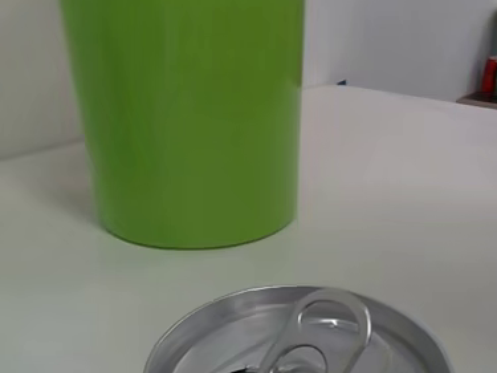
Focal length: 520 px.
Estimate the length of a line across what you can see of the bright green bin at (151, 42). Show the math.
Physical span ≈ 14.1 cm
Edge pixels: (68, 42), (301, 42)
Span in the image = 301 - 68 = 233 px
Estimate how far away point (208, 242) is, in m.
0.347
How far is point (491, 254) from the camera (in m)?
0.353
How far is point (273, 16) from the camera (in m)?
0.303
